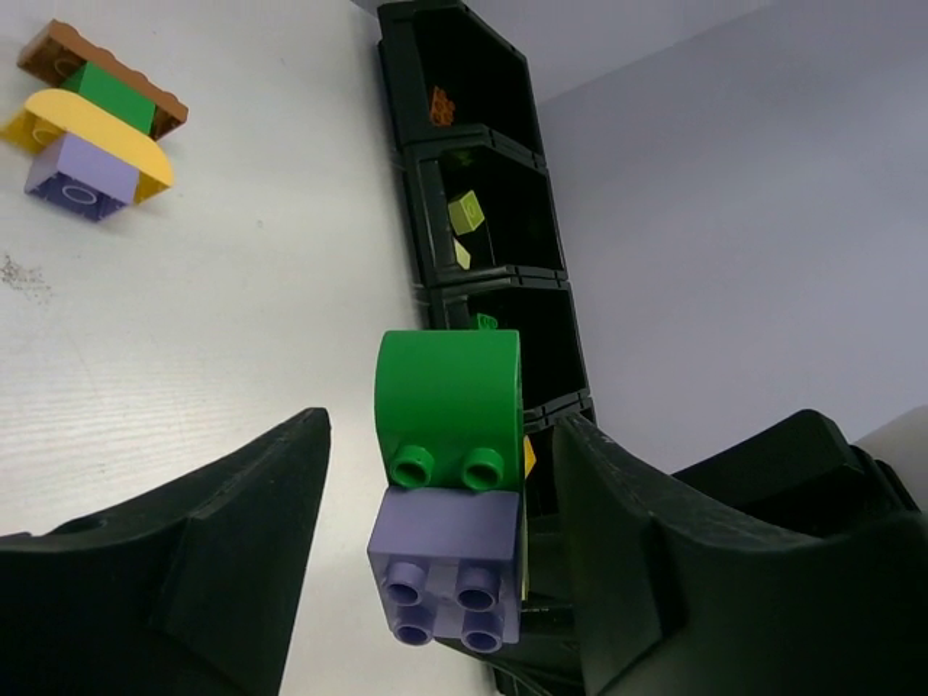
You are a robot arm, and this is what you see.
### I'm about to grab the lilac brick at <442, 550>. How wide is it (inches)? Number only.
1.2

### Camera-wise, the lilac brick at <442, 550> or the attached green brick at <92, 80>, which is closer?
lilac brick

